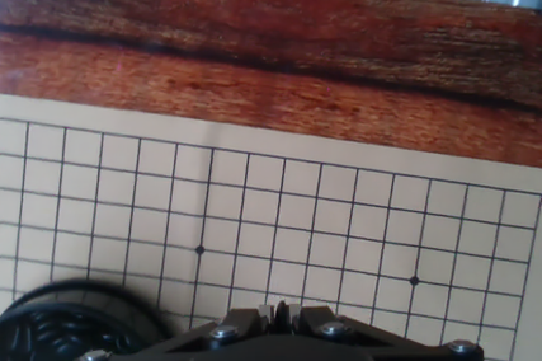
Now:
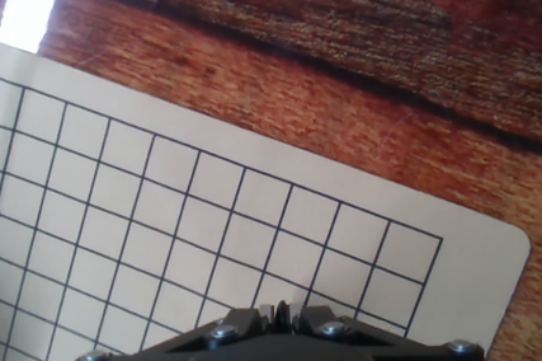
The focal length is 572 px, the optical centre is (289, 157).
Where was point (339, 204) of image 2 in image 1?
[467, 186]
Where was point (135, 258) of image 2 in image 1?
[319, 259]
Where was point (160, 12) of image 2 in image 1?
[312, 74]
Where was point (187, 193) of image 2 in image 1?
[353, 202]
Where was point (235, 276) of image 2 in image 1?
[399, 255]
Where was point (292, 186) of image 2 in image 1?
[430, 180]
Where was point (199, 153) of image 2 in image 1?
[358, 170]
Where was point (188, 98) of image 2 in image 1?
[342, 132]
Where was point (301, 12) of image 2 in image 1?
[417, 57]
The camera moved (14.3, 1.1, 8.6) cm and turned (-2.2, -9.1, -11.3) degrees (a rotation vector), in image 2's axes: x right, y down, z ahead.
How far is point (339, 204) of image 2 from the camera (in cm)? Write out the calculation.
Match in image 1: (467, 186)
Lens distortion: small
With the camera's turn undone = (467, 186) rotated by (2.2, 9.1, 11.3) degrees = (564, 211)
Disparity in x = 564 − 339 = 225 px
Pixels from centre = 564 − 289 = 275 px
Depth = (focal length × move right − pixels from centre × move ahead) ÷ disparity = (572 × 14.3 − 275 × 8.6) ÷ 225 = (8179.6 − 2365) ÷ 225 = 5814.6 ÷ 225 = 25.8 cm
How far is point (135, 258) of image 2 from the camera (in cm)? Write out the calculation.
Match in image 1: (319, 259)
Lens distortion: small
With the camera's turn undone = (319, 259) rotated by (2.2, 9.1, 11.3) degrees = (392, 251)
Disparity in x = 392 − 135 = 257 px
Pixels from centre = 392 − 289 = 103 px
Depth = (focal length × move right − pixels from centre × move ahead) ÷ disparity = (572 × 14.3 − 103 × 8.6) ÷ 257 = (8179.6 − 885.8) ÷ 257 = 7293.8 ÷ 257 = 28.4 cm
